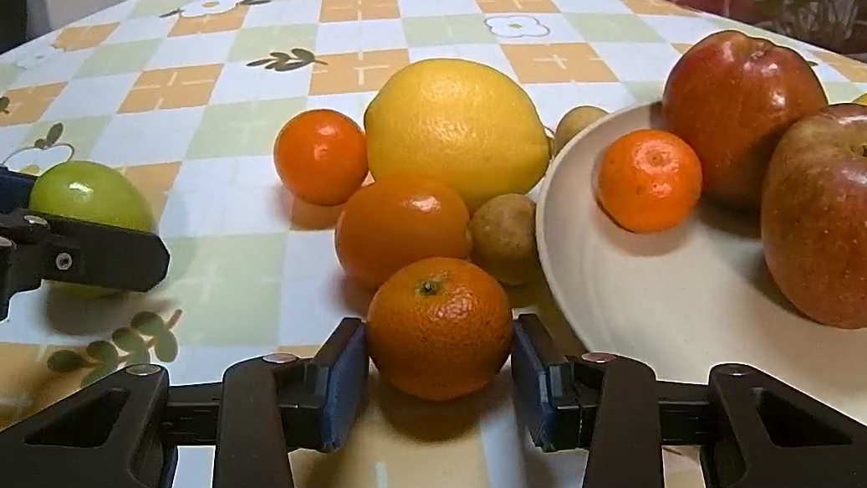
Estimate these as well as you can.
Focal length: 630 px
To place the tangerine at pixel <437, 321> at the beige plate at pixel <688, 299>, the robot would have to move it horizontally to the right in the image.
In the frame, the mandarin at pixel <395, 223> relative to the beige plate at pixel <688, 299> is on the left.
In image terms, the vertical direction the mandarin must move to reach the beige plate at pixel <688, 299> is down.
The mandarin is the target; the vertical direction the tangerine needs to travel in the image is up.
